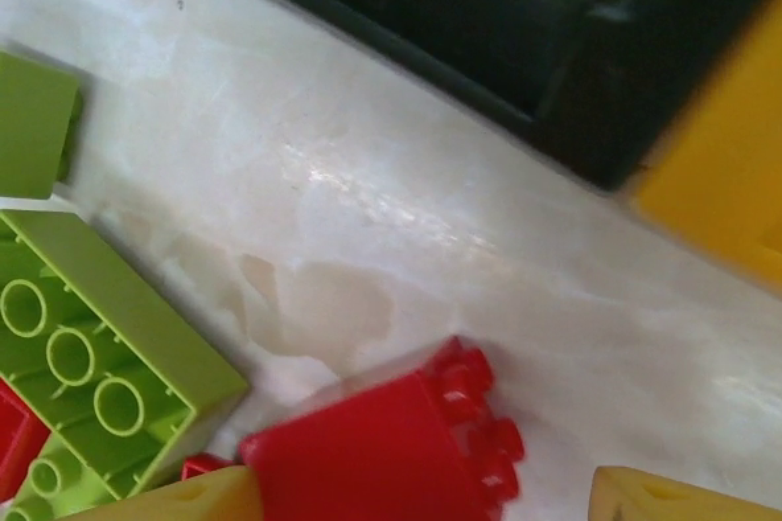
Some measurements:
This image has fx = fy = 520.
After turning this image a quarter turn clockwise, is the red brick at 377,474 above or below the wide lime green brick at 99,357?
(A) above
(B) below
B

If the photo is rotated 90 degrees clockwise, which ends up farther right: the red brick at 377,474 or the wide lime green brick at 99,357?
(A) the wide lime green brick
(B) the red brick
A

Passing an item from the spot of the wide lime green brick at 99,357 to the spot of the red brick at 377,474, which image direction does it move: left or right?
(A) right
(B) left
A

